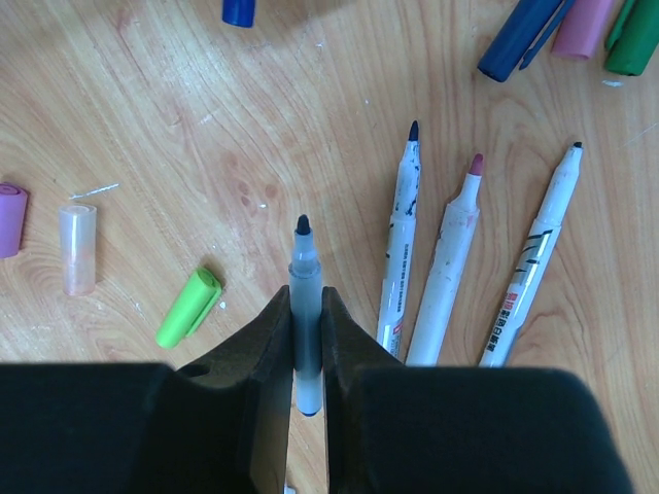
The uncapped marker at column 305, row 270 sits 0.046 metres from the gripper's fingertips.
